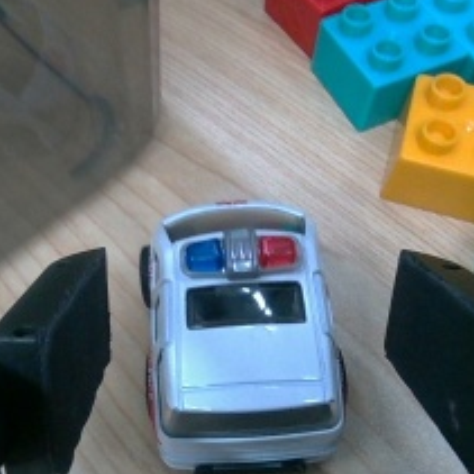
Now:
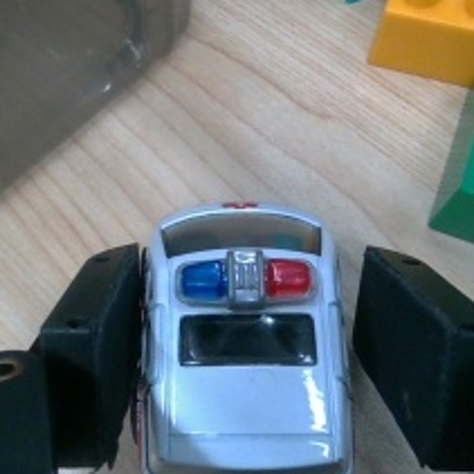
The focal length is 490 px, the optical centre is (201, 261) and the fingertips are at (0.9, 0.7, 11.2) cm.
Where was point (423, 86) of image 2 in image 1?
[438, 223]
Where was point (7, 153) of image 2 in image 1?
out of view
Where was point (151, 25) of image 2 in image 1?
[123, 127]
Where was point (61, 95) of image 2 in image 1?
[31, 193]
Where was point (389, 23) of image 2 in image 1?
[402, 167]
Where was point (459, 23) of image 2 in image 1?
out of view
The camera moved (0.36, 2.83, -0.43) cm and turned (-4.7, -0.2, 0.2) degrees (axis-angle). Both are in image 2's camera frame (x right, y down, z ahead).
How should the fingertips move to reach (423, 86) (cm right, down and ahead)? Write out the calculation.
In image 1: (438, 223)
Lens distortion: small
Without the rotation = (438, 223) rotated by (4.7, 0.2, -0.2) degrees = (442, 181)
Parallax in y = 181 - 86 = 95 px
Pixels from centre = 181 - 261 = -80 px
Depth = (focal length · move down - pixels from centre · move ahead) / parallax = (490 · 2.83 - (-80) · (-0.43)) / 95 = (1386.7 - 34.4) / 95 = 1352.3 / 95 = 14.2 cm
Right of the camera = (x - centre x) · depth / focal length = (423 - 201) · 14.2 / 490 = 6.4 cm
Down from the camera = (y - centre y) · depth / focal length = (86 - 261) · 14.2 / 490 = -5.1 cm
Offset = (right, down, depth) - fingertips = (6.4, -5.1, 14.2) - (0.9, 0.7, 11.2) = (5.5, -5.8, 3.0) cm
Between the fingers? no
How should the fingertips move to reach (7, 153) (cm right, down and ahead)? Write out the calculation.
In image 1: out of view, so can't triangulate
Depth ≈ 13.6 cm
Right of the camera = (x - centre x) · depth / focal length = (7 - 201) · 13.6 / 490 = -5.4 cm
Down from the camera = (y - centre y) · depth / focal length = (153 - 261) · 13.6 / 490 = -3.0 cm
Offset = (right, down, depth) - fingertips = (-5.4, -3.0, 13.6) - (0.9, 0.7, 11.2) = (-6.3, -3.7, 2.4) cm
Between the fingers? no
